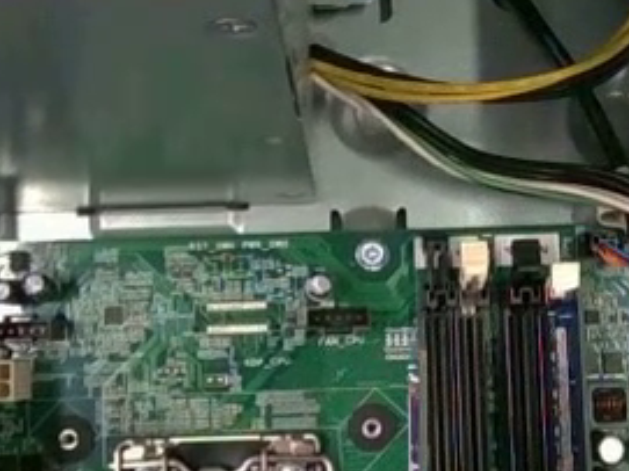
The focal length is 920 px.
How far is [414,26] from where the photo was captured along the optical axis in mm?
250

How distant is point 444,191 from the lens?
0.241 metres

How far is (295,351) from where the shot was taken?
0.756ft

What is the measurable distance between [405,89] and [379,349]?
6.4cm

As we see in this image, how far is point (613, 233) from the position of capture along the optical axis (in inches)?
9.00

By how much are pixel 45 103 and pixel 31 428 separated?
0.117 meters

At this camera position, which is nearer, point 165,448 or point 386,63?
point 165,448

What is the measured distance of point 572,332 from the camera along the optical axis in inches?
7.98

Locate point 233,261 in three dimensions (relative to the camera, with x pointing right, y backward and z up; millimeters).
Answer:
(-20, -234, -7)

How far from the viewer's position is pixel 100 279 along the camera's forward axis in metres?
0.234

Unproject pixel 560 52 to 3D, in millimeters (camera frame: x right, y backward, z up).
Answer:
(66, -244, 49)

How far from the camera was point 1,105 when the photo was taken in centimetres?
14.0

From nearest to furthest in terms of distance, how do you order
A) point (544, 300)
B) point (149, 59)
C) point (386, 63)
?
point (149, 59), point (544, 300), point (386, 63)

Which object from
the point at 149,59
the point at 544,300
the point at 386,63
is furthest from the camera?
the point at 386,63

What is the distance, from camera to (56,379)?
232 mm

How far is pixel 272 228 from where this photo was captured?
24.0 centimetres

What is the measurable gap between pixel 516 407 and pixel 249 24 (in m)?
0.144

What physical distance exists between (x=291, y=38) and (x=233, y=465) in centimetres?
12.9

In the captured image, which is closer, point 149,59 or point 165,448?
point 149,59

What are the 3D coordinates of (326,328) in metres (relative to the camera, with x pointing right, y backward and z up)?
(0.003, -0.226, -0.023)

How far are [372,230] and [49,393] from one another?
0.296 feet

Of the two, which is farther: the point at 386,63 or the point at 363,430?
the point at 386,63

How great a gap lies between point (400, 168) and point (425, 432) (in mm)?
69
